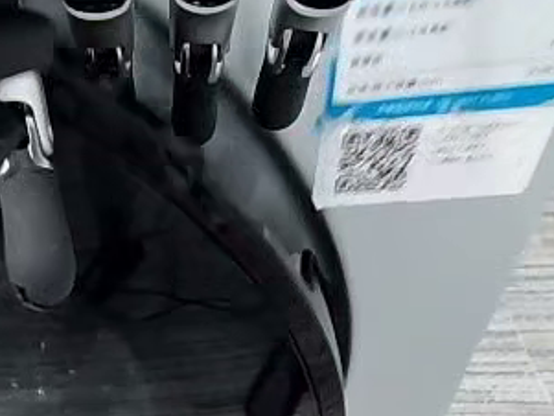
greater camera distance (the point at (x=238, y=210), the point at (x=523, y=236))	point at (x=523, y=236)
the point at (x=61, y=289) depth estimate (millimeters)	164
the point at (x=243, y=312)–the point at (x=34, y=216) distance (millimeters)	79
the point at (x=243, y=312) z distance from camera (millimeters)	193
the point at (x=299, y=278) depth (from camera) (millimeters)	190
